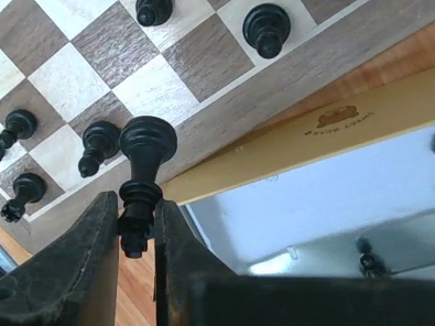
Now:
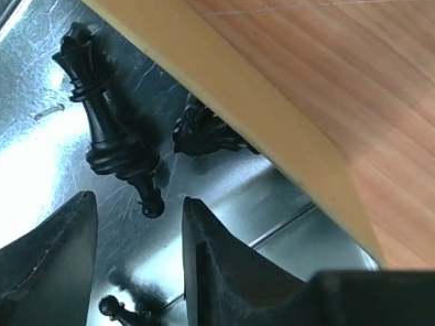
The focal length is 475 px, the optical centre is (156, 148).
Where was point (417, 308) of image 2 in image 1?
on the gripper
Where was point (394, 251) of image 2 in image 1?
out of view
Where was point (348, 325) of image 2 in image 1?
on the gripper
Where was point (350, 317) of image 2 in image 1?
on the gripper
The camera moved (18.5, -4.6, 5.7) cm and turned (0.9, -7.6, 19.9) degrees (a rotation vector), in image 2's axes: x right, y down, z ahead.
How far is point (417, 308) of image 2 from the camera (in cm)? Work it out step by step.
Same point in image 1: it moves with the camera, so can't triangulate
Depth ≈ 3.3 cm
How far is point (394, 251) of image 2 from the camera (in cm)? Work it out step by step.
Same point in image 1: out of view, so can't triangulate
Depth ≈ 17.0 cm
